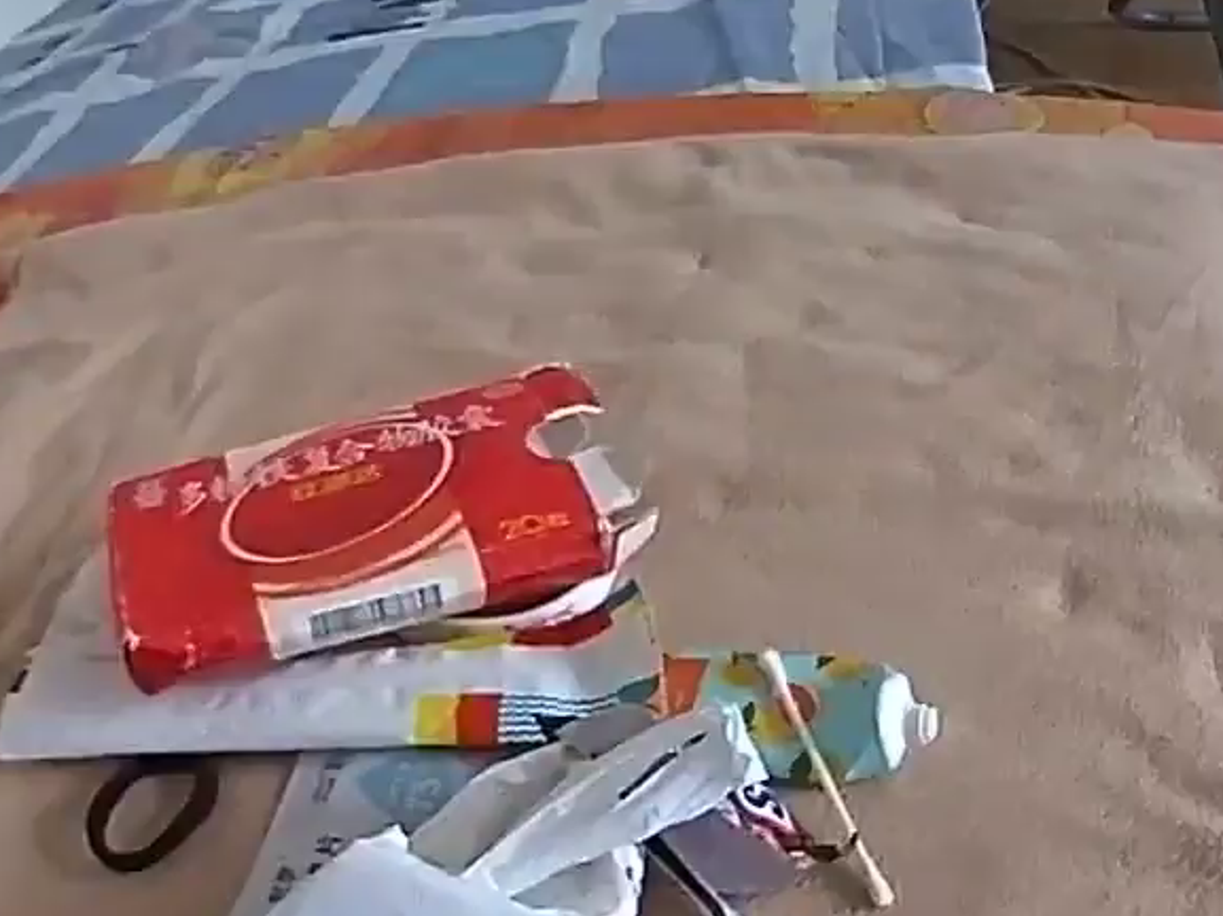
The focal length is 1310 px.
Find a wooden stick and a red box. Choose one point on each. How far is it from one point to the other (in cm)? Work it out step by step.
Wooden stick: pixel (774, 668), depth ≈ 33.0 cm
Red box: pixel (480, 497), depth ≈ 35.9 cm
Difference in the image plane ≈ 9.2 cm
Depth difference = 35.9 - 33.0 = 2.9 cm
Distance = sqrt(difference in the image plane^2 + depth difference^2) = sqrt(9.2^2 + 2.9^2) = 9.6 cm
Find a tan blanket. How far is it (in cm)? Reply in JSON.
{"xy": [1175, 459], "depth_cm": 38.8}
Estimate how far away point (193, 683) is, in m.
0.349
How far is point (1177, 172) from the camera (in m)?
0.515
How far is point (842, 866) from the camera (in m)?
0.301
